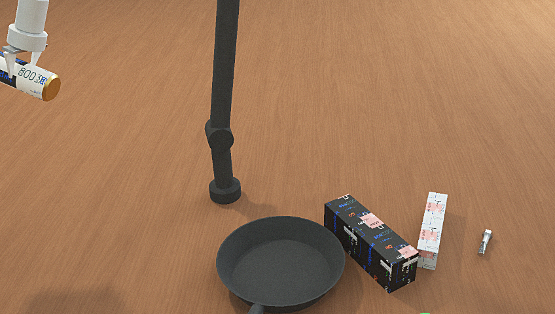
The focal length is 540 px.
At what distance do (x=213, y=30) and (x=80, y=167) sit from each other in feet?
3.35

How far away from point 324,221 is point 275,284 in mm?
183

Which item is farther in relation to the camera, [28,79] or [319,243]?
[319,243]

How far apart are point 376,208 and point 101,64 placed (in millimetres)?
1217

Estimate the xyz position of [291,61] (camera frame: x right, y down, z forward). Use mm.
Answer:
(49, -335, 1887)

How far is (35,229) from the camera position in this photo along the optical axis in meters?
1.16

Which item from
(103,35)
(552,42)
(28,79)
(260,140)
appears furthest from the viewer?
(103,35)

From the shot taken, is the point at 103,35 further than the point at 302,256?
Yes

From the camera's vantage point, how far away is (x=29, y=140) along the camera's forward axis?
148.2 centimetres

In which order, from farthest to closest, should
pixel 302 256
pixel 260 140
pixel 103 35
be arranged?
pixel 103 35 → pixel 260 140 → pixel 302 256

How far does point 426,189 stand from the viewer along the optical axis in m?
1.23

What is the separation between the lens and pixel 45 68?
191.4 cm

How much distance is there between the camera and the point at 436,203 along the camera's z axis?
3.653ft

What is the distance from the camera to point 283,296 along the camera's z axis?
0.97 meters

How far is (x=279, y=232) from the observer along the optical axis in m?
1.10

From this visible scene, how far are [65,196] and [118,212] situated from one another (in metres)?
0.16

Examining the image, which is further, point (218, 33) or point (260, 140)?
point (260, 140)

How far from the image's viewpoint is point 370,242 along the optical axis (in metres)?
0.98

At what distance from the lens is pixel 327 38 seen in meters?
2.06

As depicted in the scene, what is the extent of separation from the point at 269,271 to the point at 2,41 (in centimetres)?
172.3

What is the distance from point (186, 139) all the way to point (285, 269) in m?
0.57

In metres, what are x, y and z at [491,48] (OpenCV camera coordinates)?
(0.766, -0.388, 1.924)

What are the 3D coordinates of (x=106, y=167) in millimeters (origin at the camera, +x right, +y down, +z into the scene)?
(-433, 26, 1357)
